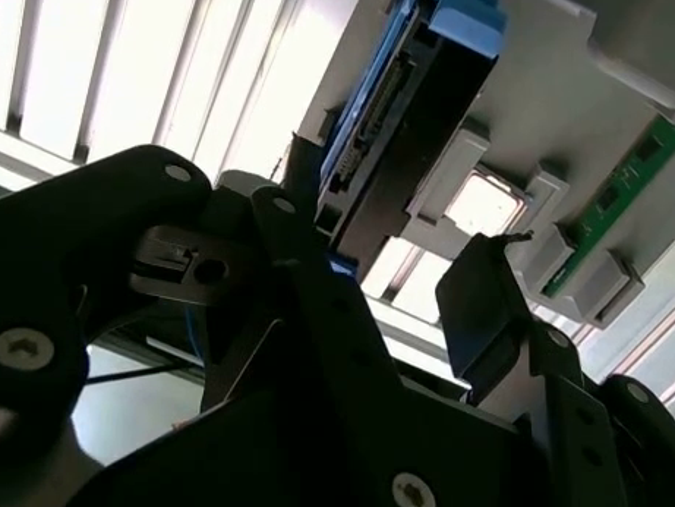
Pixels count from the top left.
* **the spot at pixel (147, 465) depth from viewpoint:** 6.2 cm
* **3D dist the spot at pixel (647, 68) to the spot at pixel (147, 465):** 13.9 cm
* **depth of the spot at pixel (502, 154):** 29.3 cm
